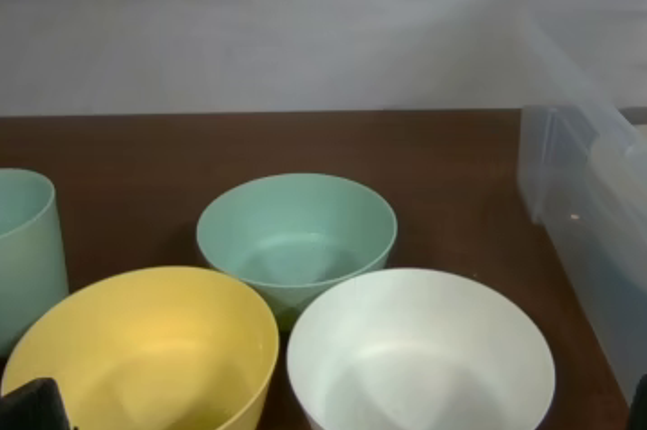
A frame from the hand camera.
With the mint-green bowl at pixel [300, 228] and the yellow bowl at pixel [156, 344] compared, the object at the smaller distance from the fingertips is the yellow bowl.
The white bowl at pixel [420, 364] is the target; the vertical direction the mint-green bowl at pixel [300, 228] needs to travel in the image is down.
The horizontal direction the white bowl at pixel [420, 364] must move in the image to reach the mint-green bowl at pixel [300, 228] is left.
